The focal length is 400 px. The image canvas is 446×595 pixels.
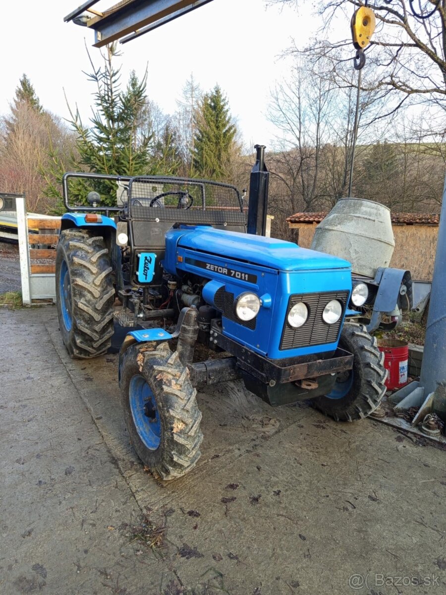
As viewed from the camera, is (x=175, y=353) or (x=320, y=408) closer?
(x=175, y=353)

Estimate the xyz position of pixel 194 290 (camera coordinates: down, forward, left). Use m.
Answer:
(-0.06, 3.33, 0.24)

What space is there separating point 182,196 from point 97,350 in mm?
1810

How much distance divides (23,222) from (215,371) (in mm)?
4848

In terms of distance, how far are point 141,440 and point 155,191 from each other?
2.58 m

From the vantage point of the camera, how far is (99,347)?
4.11 m

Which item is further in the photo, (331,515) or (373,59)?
(373,59)

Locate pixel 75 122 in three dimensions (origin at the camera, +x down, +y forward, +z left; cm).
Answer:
(-382, 871, 322)

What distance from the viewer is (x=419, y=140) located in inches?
505

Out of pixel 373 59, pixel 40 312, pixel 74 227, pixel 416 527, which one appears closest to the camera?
pixel 416 527

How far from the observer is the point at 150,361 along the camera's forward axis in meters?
2.46

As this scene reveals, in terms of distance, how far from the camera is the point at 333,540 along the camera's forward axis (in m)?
2.11

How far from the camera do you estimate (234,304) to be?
2396 mm

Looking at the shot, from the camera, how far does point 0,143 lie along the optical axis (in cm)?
2400

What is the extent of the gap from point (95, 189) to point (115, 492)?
8.06m

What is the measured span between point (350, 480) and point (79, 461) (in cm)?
178

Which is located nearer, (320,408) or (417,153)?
(320,408)

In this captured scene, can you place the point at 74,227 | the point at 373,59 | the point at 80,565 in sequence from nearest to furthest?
the point at 80,565
the point at 74,227
the point at 373,59

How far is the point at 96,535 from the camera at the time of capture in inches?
81.0

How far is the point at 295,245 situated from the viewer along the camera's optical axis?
2889mm

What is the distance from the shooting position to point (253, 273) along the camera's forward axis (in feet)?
8.22

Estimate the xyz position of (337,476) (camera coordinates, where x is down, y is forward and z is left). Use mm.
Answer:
(1182, 2635, -757)

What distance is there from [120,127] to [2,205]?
4.94 meters
